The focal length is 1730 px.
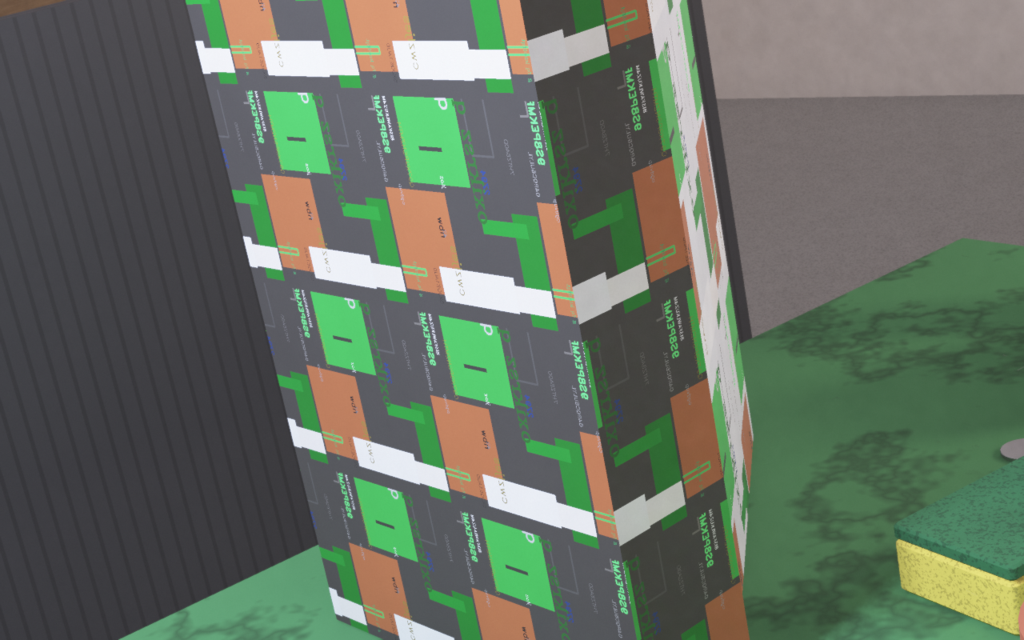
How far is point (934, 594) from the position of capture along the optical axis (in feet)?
2.090

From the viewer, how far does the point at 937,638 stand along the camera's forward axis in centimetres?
61.8

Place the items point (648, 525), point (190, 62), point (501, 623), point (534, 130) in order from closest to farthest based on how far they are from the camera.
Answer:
point (534, 130), point (648, 525), point (501, 623), point (190, 62)

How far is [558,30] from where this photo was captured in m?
0.510

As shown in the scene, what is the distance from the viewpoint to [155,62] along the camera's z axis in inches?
36.84

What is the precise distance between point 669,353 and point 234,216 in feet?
1.554

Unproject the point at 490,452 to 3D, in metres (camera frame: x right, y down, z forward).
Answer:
(-0.008, 0.045, 0.590)

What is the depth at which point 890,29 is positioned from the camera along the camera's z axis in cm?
458.8

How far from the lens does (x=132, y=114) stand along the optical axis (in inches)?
36.70

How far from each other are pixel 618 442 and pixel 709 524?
0.182ft

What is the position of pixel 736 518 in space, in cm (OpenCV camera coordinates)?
(8.9, 7.9, 68.7)

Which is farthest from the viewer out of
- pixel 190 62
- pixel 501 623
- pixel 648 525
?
pixel 190 62

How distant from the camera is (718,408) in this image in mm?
671

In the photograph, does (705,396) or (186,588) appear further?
(186,588)

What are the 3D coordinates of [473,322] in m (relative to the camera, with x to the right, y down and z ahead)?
(-0.013, 0.001, 0.571)

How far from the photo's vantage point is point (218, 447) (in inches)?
39.11

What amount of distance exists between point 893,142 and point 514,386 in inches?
148.90

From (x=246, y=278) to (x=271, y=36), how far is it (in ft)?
1.312

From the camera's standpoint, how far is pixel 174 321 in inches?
38.00

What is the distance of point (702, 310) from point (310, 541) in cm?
45.4

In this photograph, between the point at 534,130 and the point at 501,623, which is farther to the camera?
the point at 501,623

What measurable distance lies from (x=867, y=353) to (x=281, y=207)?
37.4cm

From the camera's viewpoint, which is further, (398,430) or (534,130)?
(398,430)
